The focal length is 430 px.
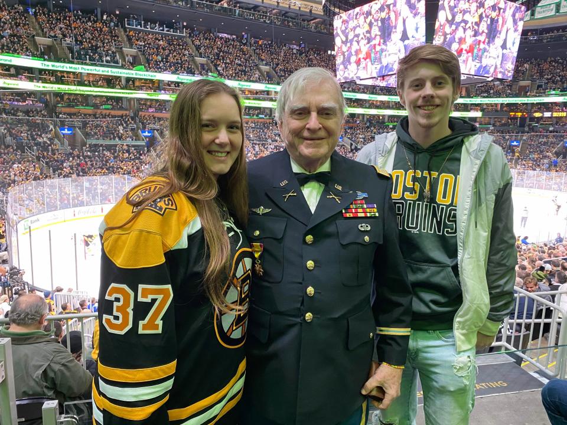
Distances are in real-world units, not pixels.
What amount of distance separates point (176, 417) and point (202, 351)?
9.0 inches

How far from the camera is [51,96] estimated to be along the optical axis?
2361cm

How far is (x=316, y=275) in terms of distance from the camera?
1570mm

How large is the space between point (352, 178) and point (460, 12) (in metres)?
19.2

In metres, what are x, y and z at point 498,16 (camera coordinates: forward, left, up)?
(18.48, -9.13, 8.33)

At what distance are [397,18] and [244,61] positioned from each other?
57.4 feet

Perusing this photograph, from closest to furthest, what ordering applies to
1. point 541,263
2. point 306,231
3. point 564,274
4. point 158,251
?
1. point 158,251
2. point 306,231
3. point 564,274
4. point 541,263

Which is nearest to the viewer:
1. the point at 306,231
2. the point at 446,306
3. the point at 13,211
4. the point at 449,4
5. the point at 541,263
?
the point at 306,231

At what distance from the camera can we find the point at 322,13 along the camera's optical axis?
34125 mm

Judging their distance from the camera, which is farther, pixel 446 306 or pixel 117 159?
pixel 117 159

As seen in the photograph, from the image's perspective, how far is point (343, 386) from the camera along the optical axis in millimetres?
1612

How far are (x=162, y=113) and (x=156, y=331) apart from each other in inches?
1064

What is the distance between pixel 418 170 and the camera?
6.53ft

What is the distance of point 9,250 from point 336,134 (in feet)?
32.1

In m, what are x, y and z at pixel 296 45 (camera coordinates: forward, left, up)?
(36.56, -1.12, 14.09)

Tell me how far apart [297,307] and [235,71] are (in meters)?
32.0

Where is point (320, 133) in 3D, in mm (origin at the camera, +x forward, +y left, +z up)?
(1605, -136, 294)

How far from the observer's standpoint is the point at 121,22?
29.2 meters

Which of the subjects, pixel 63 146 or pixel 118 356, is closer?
pixel 118 356

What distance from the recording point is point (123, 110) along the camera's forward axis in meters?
26.3

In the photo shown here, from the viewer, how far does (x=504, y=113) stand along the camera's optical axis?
122 ft

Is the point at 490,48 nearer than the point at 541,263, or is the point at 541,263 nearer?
the point at 541,263

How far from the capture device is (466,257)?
6.15 ft
